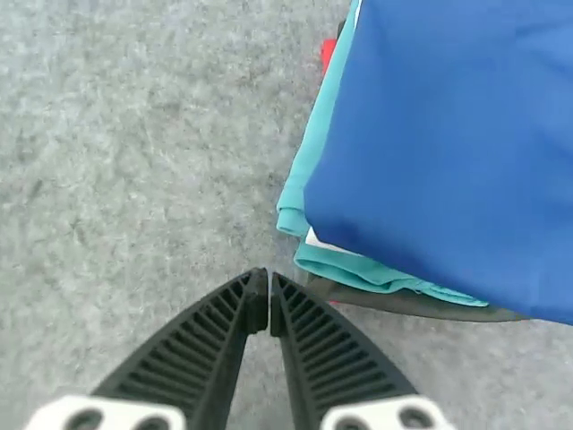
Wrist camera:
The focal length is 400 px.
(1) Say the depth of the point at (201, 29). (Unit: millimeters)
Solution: 269
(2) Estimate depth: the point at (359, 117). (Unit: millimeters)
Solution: 168
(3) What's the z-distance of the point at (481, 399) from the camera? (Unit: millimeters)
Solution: 239
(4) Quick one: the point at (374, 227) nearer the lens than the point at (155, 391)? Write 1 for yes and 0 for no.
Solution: 0
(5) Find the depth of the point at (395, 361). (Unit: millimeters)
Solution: 240
